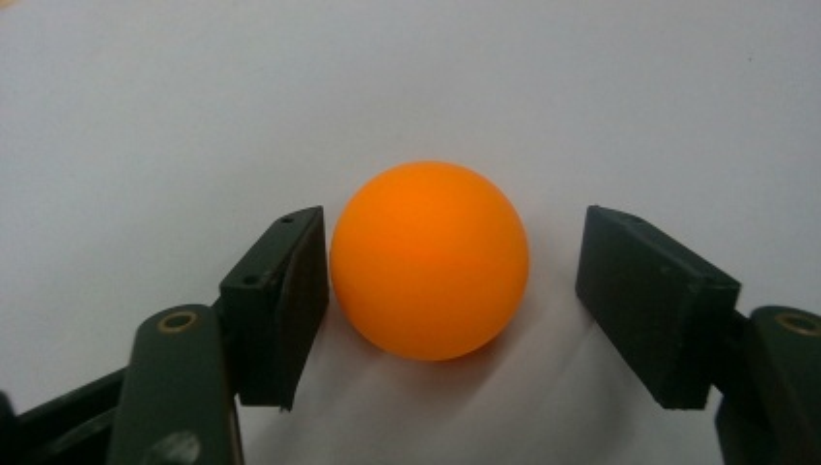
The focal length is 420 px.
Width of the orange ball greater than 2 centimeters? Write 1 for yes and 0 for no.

1

